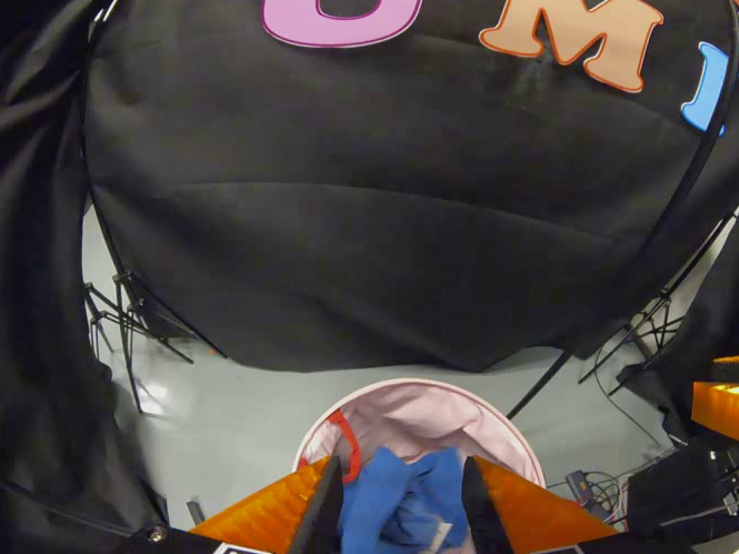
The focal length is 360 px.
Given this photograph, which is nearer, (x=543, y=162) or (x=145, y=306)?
(x=543, y=162)

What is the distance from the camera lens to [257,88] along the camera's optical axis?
47.7 centimetres

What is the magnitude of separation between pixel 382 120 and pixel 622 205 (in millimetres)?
504

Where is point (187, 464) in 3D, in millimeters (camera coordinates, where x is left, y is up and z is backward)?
(537, -573, -772)

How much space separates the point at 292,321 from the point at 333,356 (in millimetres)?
195

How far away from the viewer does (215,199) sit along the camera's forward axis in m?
0.613

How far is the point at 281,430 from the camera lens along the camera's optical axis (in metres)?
0.905

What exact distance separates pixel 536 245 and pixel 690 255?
0.389 metres

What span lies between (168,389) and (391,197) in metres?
0.933

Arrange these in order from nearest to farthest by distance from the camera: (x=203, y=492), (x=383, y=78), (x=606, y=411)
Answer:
(x=383, y=78) → (x=203, y=492) → (x=606, y=411)

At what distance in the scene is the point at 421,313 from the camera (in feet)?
2.768

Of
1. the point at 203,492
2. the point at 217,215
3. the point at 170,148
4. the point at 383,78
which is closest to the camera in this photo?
the point at 383,78

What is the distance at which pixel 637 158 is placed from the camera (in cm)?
50.9

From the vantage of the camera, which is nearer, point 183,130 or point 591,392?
point 183,130

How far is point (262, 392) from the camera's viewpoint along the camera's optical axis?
99.2 centimetres

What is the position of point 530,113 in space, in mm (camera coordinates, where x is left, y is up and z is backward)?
(-254, 319, -488)

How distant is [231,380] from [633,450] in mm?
1491

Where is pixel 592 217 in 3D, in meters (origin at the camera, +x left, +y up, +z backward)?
(-0.448, 0.155, -0.612)

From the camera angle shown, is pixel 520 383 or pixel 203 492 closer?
pixel 203 492

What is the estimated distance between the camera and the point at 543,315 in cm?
84.0

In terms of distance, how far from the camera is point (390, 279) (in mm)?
762

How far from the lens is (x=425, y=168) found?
57.8cm

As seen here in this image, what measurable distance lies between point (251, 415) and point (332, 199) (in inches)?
29.22
